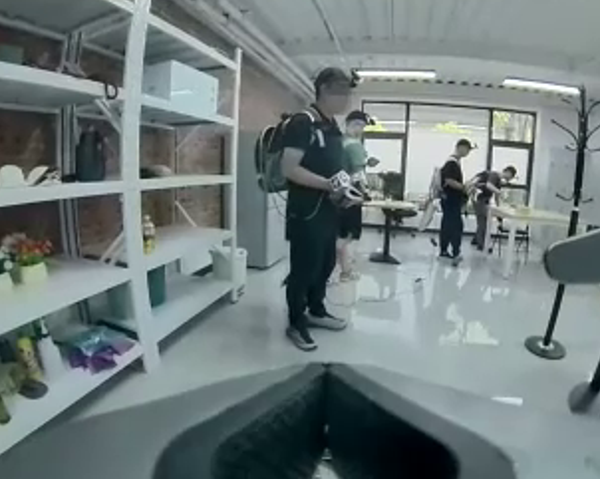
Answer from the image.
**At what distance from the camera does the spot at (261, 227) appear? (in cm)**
311.4 centimetres.

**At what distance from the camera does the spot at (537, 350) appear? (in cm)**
155.9 centimetres.

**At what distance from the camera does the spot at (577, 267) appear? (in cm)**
11.6 centimetres.

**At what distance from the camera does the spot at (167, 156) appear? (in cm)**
233.8 centimetres.

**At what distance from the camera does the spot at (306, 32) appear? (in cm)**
336.8 centimetres.

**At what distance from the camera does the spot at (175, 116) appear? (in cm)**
176.7 centimetres.

